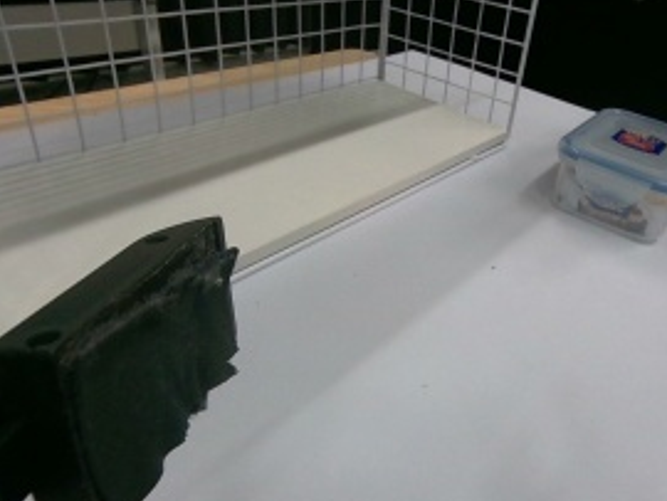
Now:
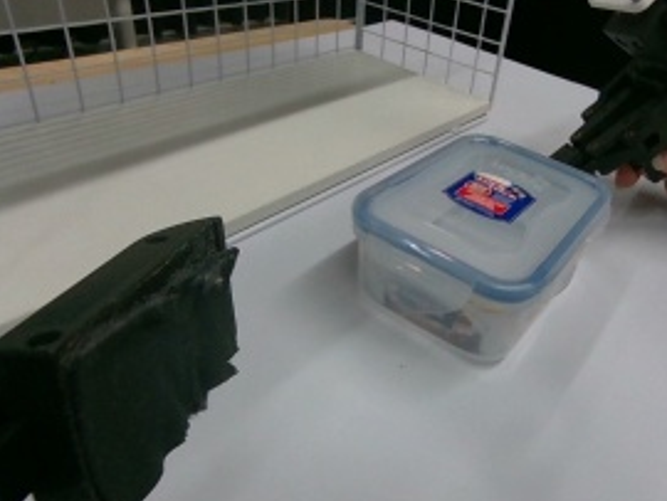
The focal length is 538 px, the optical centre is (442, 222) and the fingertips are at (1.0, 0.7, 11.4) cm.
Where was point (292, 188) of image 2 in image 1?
[315, 216]
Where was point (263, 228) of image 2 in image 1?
[288, 254]
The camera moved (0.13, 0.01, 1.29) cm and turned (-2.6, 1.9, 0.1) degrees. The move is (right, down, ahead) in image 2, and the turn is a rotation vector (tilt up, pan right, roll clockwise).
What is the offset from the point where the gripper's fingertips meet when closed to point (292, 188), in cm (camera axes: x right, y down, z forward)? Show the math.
Match in image 1: (315, 216)
Lens distortion: small
With the camera's turn undone = (315, 216) rotated by (2.6, -1.9, -0.1) degrees = (296, 192)
Shift in x = 296 - 292 = 4 px, too small to triangulate
Depth by eye ≈ 30.5 cm
Right of the camera = (x - centre x) × depth / focal length = (292 - 442) × 30.5 / 538 = -8.5 cm
Down from the camera = (y - centre y) × depth / focal length = (188 - 222) × 30.5 / 538 = -1.9 cm
Offset = (right, down, depth) - fingertips = (-8.5, -1.9, 30.5) - (1.0, 0.7, 11.4) = (-9.5, -2.6, 19.1) cm
If I closed now, would that point be between the fingertips? no
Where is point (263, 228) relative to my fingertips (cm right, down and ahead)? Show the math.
Match in image 1: (288, 254)
Lens distortion: small
With the camera's turn undone = (288, 254) rotated by (2.6, -1.9, -0.1) degrees = (269, 230)
Shift in x = 269 - 263 = 6 px, too small to triangulate
Depth by eye ≈ 29.0 cm
Right of the camera = (x - centre x) × depth / focal length = (263 - 442) × 29.0 / 538 = -9.6 cm
Down from the camera = (y - centre y) × depth / focal length = (228 - 222) × 29.0 / 538 = 0.3 cm
Offset = (right, down, depth) - fingertips = (-9.6, 0.3, 29.0) - (1.0, 0.7, 11.4) = (-10.6, -0.4, 17.6) cm
If I closed now, would that point be between the fingertips? no
